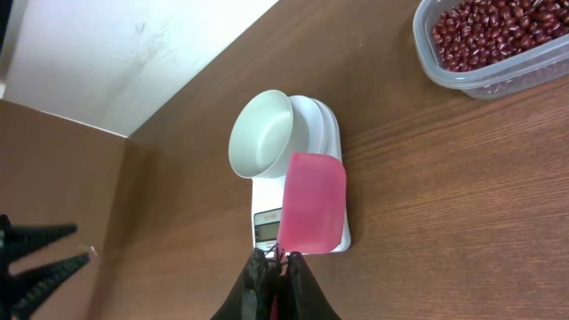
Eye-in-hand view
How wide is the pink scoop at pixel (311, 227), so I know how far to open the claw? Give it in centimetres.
2.4 centimetres
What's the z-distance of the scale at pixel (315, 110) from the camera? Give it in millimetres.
380 millimetres
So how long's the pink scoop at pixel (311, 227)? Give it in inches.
1.5 inches
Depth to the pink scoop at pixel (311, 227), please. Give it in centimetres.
10.6 centimetres
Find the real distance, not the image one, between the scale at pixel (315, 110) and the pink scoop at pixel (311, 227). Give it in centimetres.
29.0 centimetres
